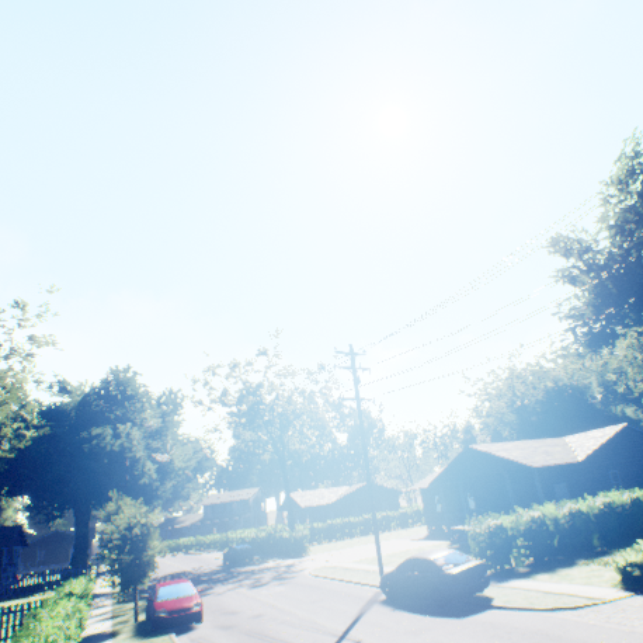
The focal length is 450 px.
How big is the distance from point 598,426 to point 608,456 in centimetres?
3408

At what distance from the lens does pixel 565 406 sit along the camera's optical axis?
59317 millimetres

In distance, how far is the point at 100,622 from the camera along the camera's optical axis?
71.8ft

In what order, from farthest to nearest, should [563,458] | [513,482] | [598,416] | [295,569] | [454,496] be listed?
[598,416] > [454,496] > [513,482] > [295,569] > [563,458]

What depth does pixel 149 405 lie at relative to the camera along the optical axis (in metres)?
69.9

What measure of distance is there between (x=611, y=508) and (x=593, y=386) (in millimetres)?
42739

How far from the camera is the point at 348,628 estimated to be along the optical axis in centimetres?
1407

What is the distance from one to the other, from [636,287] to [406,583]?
1711 inches

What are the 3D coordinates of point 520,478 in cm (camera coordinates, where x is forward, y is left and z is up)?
(3357, -1583, -1254)

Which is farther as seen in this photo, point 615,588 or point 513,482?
point 513,482

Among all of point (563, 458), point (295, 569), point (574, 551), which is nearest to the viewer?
point (574, 551)

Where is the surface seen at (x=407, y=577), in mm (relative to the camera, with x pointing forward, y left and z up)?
(16280, -3328, -9814)

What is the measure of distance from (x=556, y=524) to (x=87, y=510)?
62.2 meters

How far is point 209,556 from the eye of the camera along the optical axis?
57087 mm

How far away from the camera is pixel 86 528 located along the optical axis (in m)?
61.8

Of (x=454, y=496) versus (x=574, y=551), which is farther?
(x=454, y=496)

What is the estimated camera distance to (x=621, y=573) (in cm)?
1341

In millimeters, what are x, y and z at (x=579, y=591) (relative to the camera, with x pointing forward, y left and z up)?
(13434, -8437, -8879)

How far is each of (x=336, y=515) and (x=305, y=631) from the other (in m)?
51.7

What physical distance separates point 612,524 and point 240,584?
2213cm

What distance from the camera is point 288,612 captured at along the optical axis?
17.8 metres

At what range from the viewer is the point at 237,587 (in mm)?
26865

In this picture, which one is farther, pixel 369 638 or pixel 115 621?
pixel 115 621
